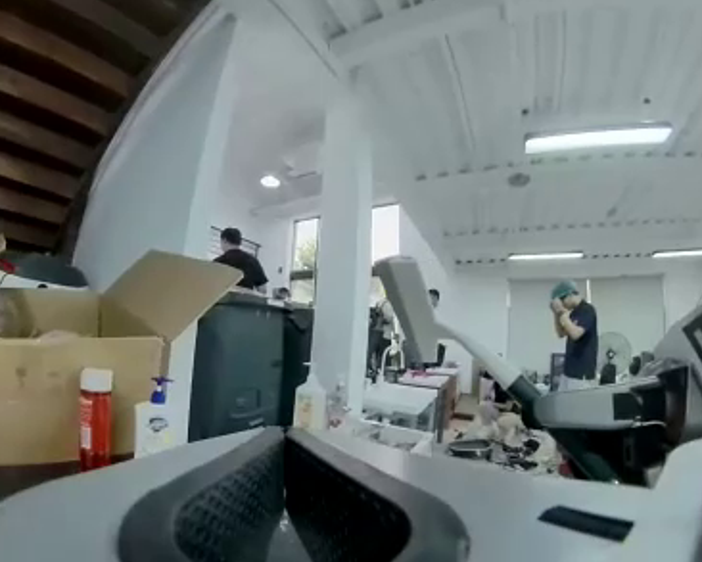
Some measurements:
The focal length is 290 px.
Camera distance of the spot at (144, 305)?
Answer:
Depth: 0.67 m.
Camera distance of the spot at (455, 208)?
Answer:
Depth: 3.96 m.
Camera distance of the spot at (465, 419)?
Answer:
Depth: 4.42 m.
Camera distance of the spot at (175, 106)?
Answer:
Depth: 1.17 m.
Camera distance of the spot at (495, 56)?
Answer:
Depth: 1.64 m.
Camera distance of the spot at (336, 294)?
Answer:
Depth: 1.57 m.
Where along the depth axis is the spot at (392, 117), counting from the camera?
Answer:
The depth is 2.29 m.
